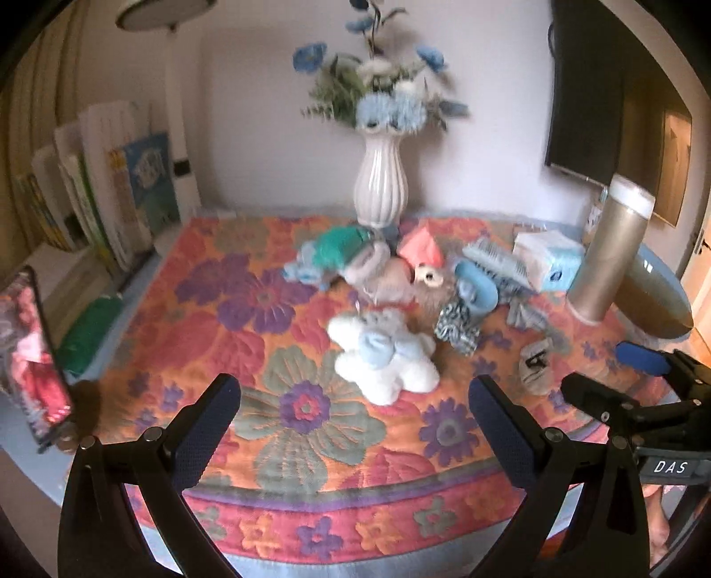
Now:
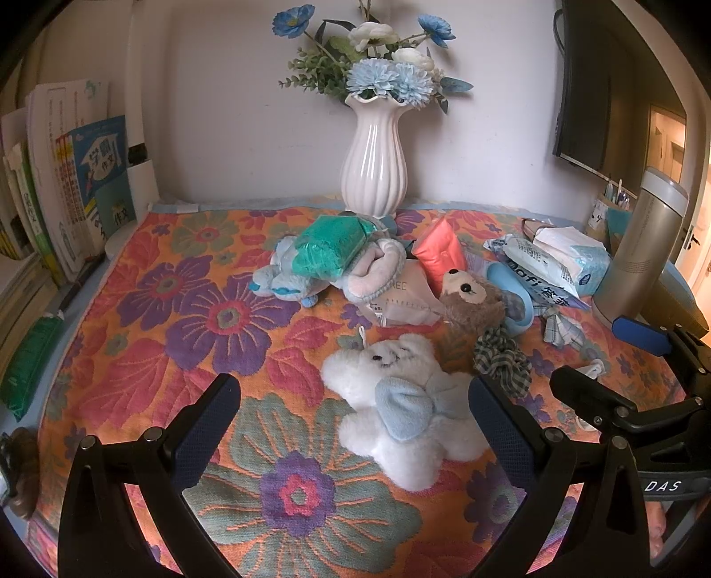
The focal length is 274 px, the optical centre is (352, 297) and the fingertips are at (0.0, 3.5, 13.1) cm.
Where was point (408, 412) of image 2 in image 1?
[376, 349]
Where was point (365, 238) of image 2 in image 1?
[362, 242]
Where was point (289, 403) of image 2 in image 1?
[305, 351]
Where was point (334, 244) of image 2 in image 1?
[338, 246]
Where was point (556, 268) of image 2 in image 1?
[511, 264]
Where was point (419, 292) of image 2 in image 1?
[399, 280]
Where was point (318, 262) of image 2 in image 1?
[328, 258]
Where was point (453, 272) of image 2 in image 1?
[421, 266]
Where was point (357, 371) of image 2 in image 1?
[350, 327]
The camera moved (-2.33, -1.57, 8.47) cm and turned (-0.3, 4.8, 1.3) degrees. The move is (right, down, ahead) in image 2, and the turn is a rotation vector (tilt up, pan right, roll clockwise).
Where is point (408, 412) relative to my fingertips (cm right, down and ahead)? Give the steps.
Same point in image 1: (376, 349)
Lens distortion: too large to triangulate
Depth by eye ≈ 11.8 cm
Right of the camera ≈ 2.6 cm
Down from the camera ≈ 5.4 cm
From the fingertips = (right, down, depth) − fingertips = (2.6, 5.4, 11.8) − (0.0, 3.5, 13.1) = (2.6, 1.9, -1.3) cm
Would closing now pinch that exact spot? maybe
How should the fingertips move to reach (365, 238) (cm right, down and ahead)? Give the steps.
Same point in image 1: (362, 242)
Lens distortion: small
With the camera's turn undone = (362, 242) rotated by (0.3, -4.8, -1.3) degrees = (338, 241)
Shift in x = 338 − 365 = -27 px
Pixels from centre = 338 − 352 = -14 px
Depth = (focal length × move right − pixels from centre × move ahead) ÷ shift = (274 × (-2.33) − (-14) × 8.47) ÷ (-27) = (-638.42 − (-118.58)) ÷ (-27) = -519.84 ÷ (-27) = 19.3 cm
Right of the camera = (x − centre x) × depth ÷ focal length = (365 − 352) × 19.3 ÷ 274 = 0.9 cm
Down from the camera = (y − centre y) × depth ÷ focal length = (238 − 297) × 19.3 ÷ 274 = -4.2 cm
From the fingertips = (right, down, depth) − fingertips = (0.9, -4.2, 19.3) − (0.0, 3.5, 13.1) = (0.9, -7.7, 6.2) cm
Would closing now pinch that exact spot? no
